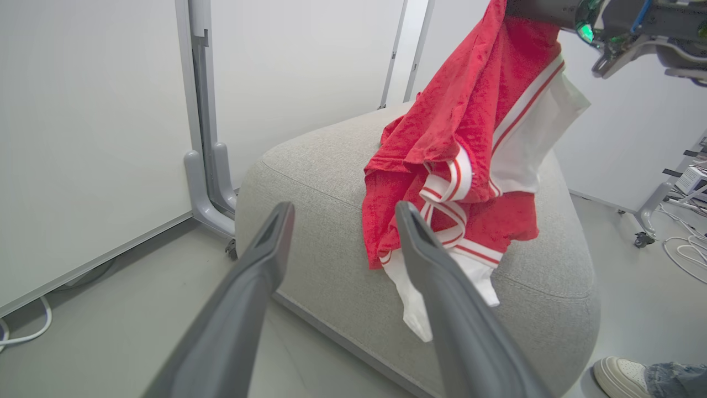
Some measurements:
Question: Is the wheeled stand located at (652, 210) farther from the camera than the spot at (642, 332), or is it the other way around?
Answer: The wheeled stand located at (652, 210).

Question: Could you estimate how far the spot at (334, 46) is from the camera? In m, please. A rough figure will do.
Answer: Approx. 0.96 metres.

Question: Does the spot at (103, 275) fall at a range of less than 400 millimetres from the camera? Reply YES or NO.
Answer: NO.

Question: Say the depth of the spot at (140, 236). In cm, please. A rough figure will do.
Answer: Approx. 59 centimetres.

